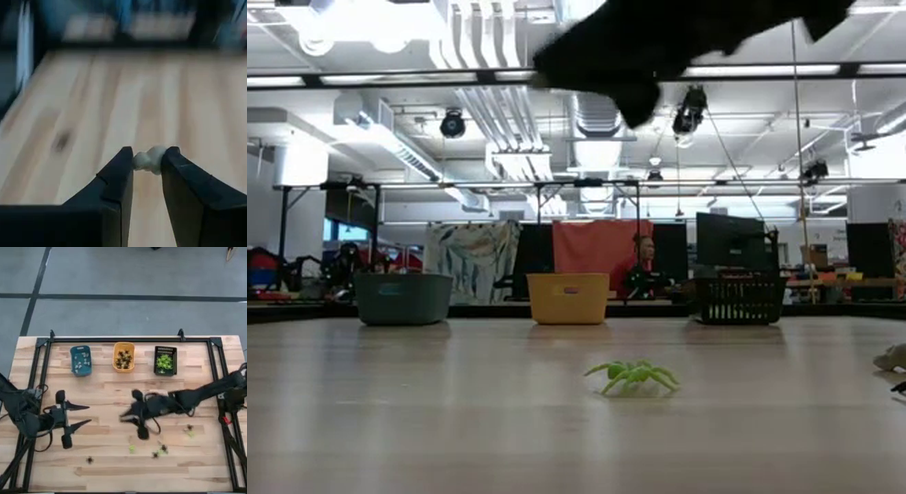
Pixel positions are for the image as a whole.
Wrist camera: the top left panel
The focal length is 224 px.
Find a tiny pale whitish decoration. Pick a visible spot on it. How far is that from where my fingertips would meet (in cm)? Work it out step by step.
Where the fingertips would meet: pixel (151, 160), depth ≈ 10.9 cm
Tiny pale whitish decoration: pixel (148, 159), depth ≈ 10.5 cm
Forward = object depth − fingertip depth = 10.5 − 10.9 = -0.4 cm
Right of the fingertips ≈ -0.2 cm
Down from the fingertips ≈ -0.1 cm
Distance = √(forward² + right² + down²) = √((-0.4)² + (-0.2)² + (-0.1)²) = 0.5 cm
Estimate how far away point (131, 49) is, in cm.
50.3
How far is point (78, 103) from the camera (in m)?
0.40
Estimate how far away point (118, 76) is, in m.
0.44
